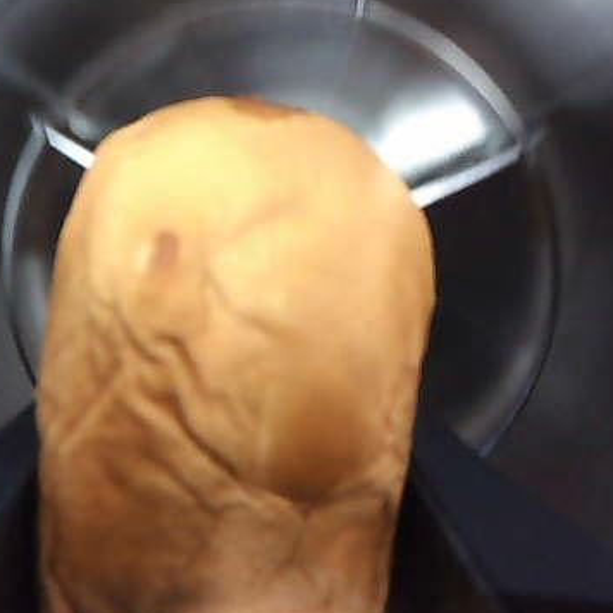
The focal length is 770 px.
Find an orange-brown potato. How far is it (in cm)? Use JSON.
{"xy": [243, 288], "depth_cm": 7.8}
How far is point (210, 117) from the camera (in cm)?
8.9
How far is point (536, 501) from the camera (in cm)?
8.1
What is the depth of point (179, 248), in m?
0.081
